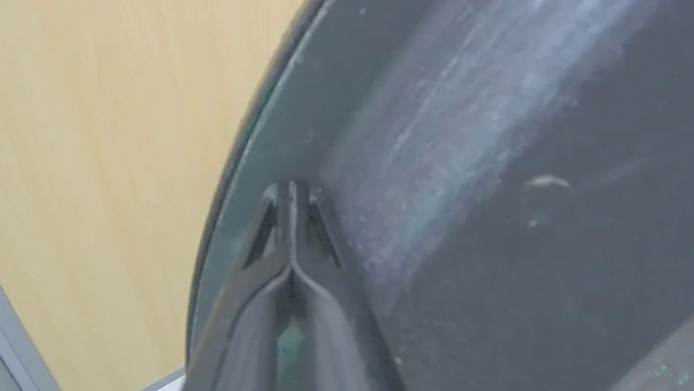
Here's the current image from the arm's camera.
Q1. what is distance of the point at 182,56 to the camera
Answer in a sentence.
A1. The distance from the camera to the point at 182,56 is 0.466 m.

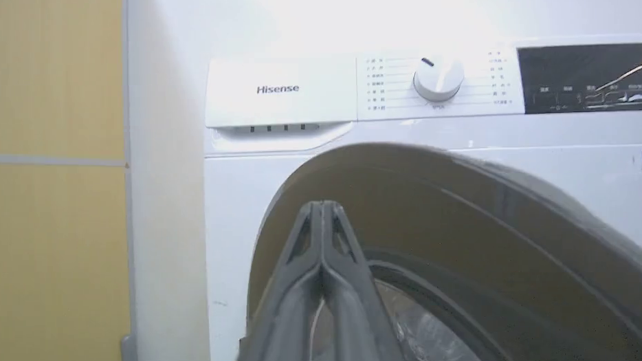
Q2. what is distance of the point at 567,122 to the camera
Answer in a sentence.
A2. The distance from the camera to the point at 567,122 is 0.380 m.

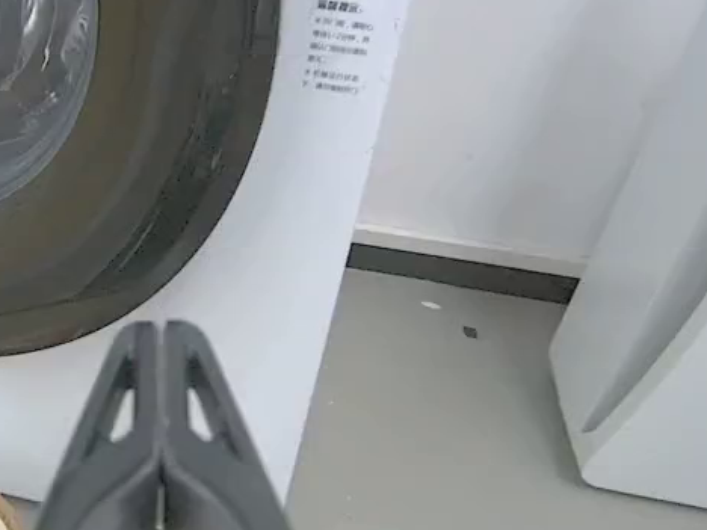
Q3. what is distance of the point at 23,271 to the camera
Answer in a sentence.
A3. The distance from the camera to the point at 23,271 is 0.432 m.

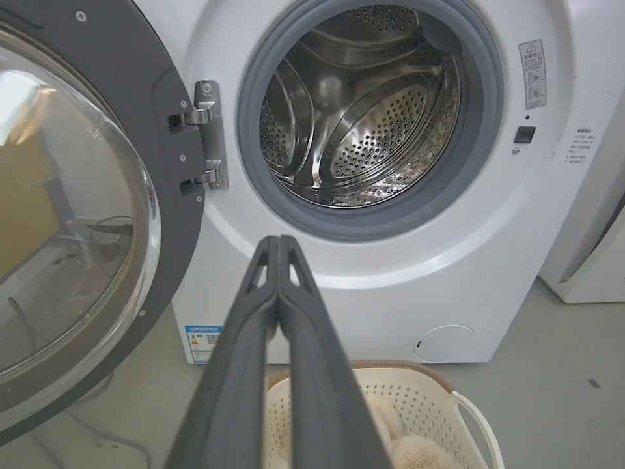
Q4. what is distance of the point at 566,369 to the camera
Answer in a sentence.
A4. The distance from the camera to the point at 566,369 is 0.689 m.

